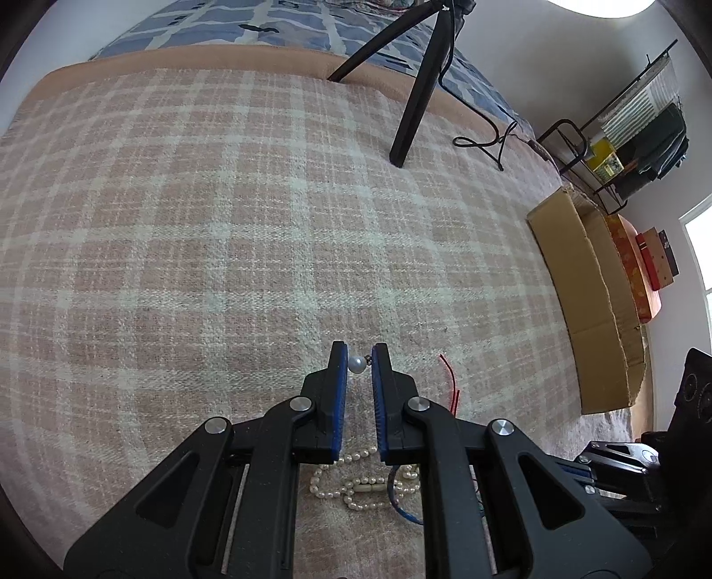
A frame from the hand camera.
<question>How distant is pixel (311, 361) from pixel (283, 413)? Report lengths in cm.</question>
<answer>approximately 5.9 centimeters</answer>
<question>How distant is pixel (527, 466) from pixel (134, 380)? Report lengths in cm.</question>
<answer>approximately 15.9 centimeters</answer>
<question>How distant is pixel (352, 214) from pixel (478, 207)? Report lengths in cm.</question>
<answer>approximately 13.7 centimeters</answer>
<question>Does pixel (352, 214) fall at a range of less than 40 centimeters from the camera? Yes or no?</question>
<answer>yes</answer>
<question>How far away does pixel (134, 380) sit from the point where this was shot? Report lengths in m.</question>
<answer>approximately 0.092 meters</answer>
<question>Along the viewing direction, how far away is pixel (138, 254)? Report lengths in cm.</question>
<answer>approximately 11.3 centimeters</answer>
